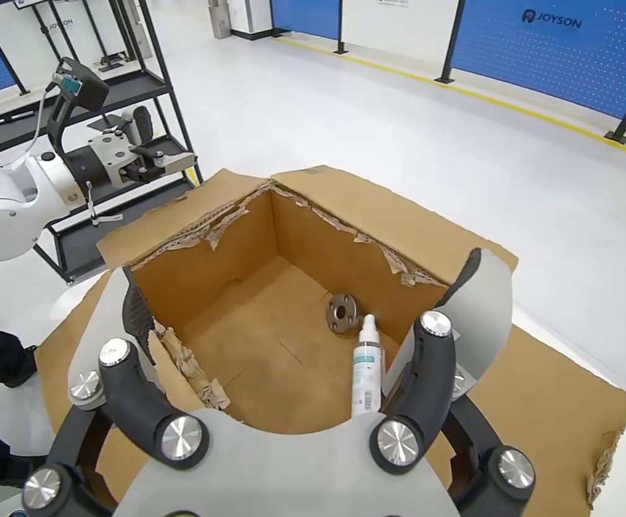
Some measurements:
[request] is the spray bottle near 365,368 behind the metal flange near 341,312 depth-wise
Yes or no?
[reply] No
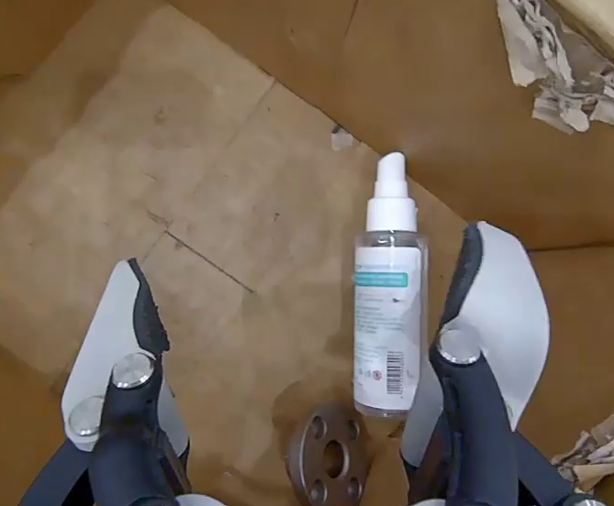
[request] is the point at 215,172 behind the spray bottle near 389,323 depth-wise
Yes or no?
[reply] Yes
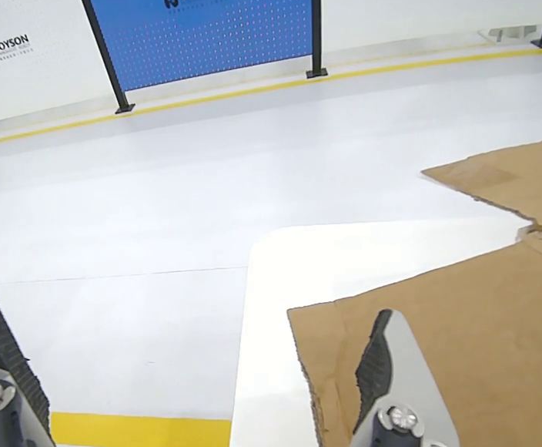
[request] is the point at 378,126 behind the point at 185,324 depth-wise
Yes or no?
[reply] Yes
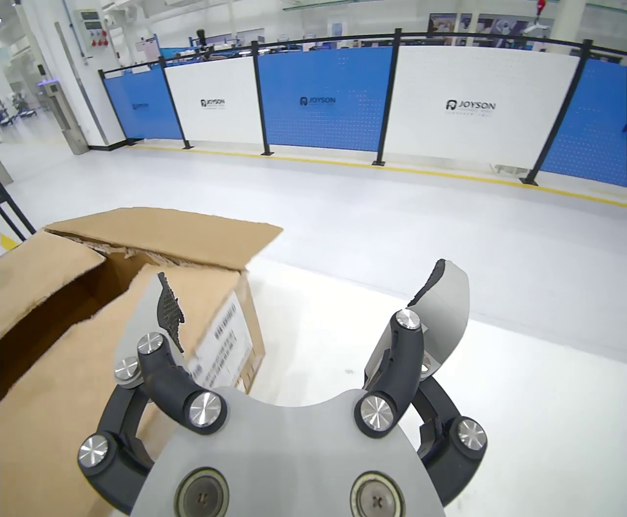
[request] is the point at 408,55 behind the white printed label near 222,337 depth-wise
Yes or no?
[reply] Yes
